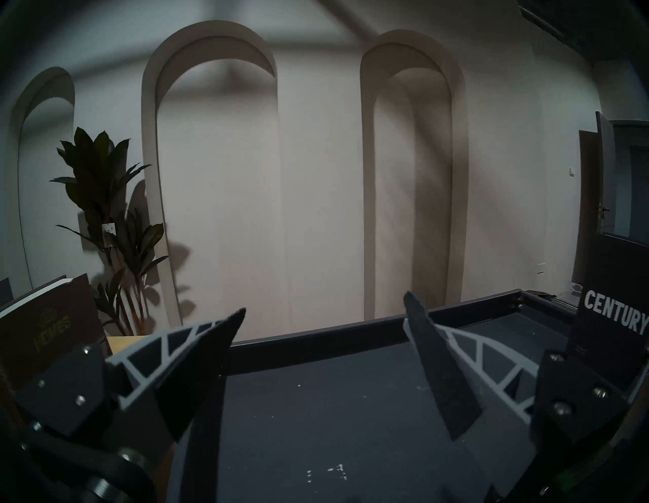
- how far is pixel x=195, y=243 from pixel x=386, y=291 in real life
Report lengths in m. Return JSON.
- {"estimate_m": 1.44}
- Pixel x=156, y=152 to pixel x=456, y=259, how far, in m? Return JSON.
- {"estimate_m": 2.24}
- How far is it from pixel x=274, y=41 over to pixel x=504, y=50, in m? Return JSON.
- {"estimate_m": 1.75}
